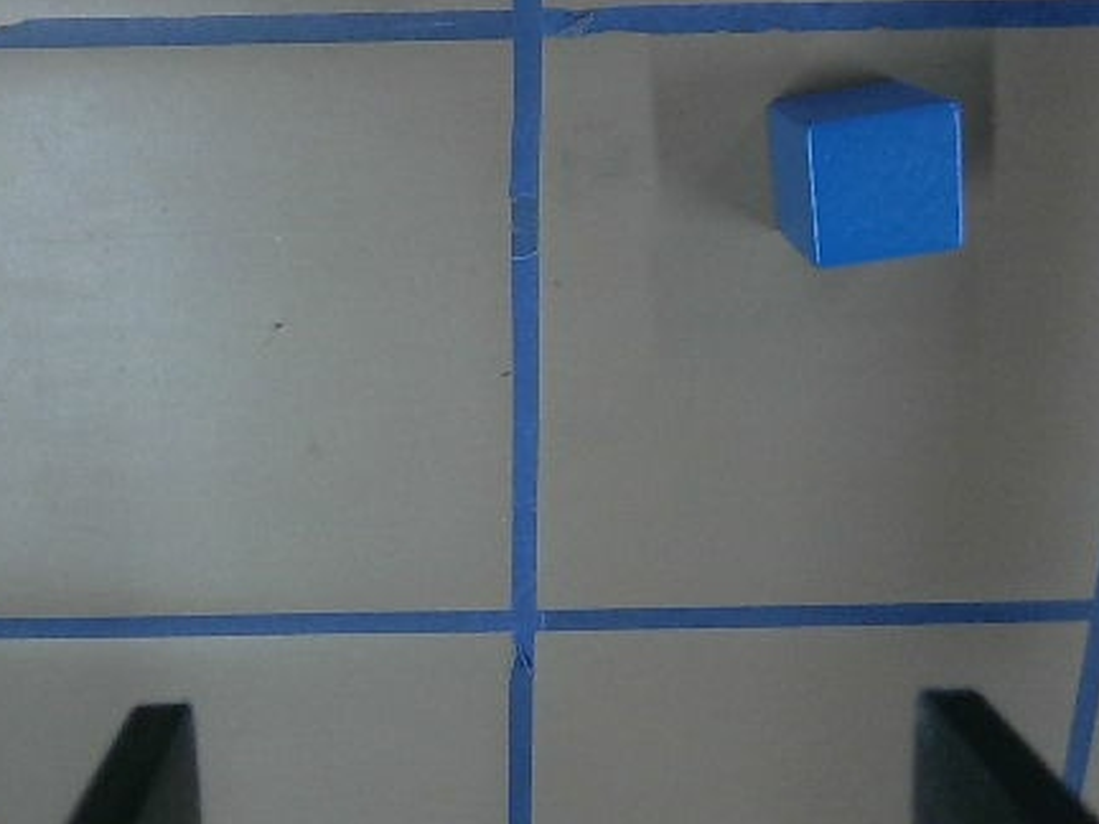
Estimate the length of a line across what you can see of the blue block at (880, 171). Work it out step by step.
Actual size ≈ 6.2 cm
Edge pixels: (774, 183), (961, 162)
Apparent size = √((961 - 774)² + (183 - 162)²) = 188 px
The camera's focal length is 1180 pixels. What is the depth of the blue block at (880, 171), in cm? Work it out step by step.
Distance = focal length · actual size / apparent size = 1180 · 6.2 / 188 = 38.9 cm
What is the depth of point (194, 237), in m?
0.44
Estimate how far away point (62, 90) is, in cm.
42.0
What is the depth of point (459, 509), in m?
0.47
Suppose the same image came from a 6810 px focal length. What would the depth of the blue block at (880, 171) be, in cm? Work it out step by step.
Distance = focal length · actual size / apparent size = 6810 · 6.2 / 188 = 224.6 cm
